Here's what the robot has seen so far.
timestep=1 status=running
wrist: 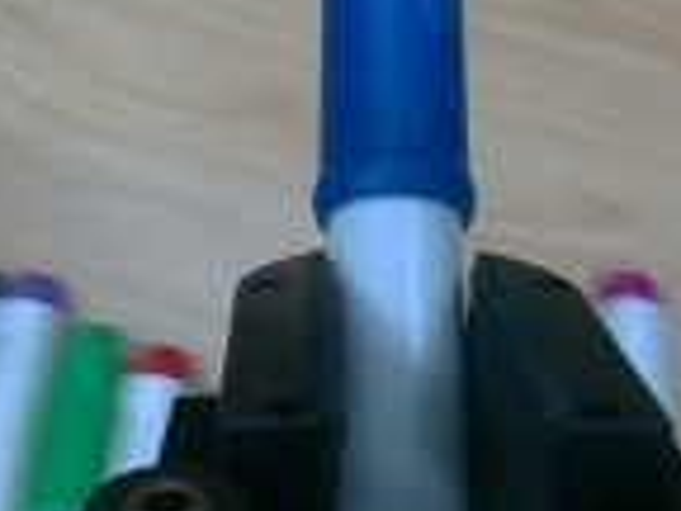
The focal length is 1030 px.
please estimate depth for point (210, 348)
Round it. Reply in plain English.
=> The estimated depth of point (210, 348) from the camera is 10 inches.
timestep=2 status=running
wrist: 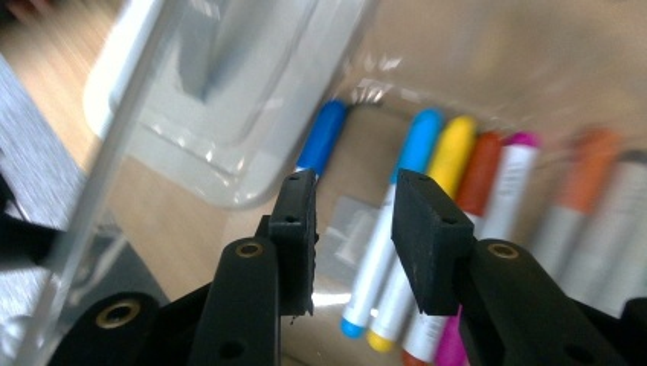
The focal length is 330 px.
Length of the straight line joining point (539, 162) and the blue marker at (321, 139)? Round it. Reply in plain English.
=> The segment joining point (539, 162) and the blue marker at (321, 139) has a length of 5 inches.
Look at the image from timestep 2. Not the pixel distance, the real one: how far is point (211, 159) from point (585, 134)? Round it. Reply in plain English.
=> The segment joining point (211, 159) and point (585, 134) has a length of 9 inches.
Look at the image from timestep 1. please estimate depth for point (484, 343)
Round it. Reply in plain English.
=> As far as I can tell, point (484, 343) is 4 inches from the camera.
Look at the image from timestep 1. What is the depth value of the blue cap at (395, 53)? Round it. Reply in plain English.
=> The blue cap at (395, 53) lies at roughly 4 inches from the camera.
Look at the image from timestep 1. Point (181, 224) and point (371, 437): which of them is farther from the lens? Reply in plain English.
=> Comparing point (181, 224) with point (371, 437), the object at greater depth is point (181, 224).
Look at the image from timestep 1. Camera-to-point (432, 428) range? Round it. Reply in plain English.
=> The range from the camera to point (432, 428) is 4 inches.
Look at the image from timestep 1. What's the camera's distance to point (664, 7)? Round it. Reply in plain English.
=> From the lens, point (664, 7) is about 11 inches away.
